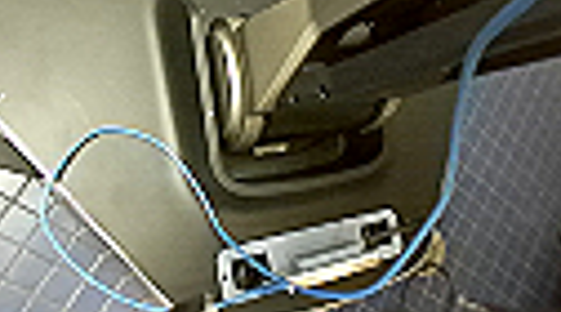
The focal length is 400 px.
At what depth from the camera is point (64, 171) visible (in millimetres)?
337

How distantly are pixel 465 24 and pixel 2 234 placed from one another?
2.196 ft

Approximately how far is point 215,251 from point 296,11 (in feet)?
0.77

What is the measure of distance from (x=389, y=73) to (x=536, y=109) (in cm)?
107.8

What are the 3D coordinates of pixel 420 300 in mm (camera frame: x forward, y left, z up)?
(889, -306, -317)

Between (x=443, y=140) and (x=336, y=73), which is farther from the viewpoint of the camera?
(x=443, y=140)

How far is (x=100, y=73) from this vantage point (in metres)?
0.37

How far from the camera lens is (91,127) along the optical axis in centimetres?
35.5

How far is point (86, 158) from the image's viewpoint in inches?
13.68

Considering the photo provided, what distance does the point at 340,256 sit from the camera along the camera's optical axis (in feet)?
1.32

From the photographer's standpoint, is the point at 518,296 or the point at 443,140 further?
the point at 518,296

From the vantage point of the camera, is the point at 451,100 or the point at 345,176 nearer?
the point at 345,176

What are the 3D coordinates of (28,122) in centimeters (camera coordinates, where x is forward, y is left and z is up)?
(33.4, 21.9, 2.9)

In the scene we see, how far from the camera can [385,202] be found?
1.545ft

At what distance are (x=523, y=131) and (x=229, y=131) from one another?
1.00 m

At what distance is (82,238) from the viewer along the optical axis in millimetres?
626

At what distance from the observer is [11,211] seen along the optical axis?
0.59m

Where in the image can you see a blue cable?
(46, 216)
